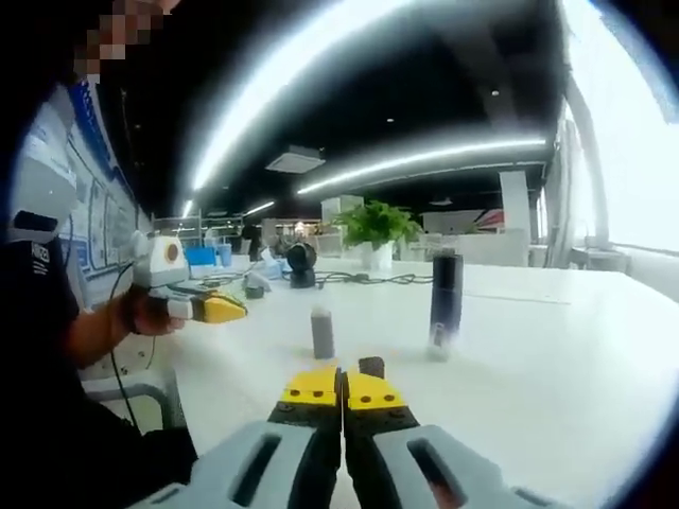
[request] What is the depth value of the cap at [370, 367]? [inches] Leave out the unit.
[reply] 8
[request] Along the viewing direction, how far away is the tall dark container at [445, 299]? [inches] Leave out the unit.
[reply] 9
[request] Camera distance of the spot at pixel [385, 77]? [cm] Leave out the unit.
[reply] 187
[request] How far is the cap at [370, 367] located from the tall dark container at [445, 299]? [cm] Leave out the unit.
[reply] 11
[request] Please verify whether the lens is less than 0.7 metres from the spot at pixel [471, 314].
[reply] yes
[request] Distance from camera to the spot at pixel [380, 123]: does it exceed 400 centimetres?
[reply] no
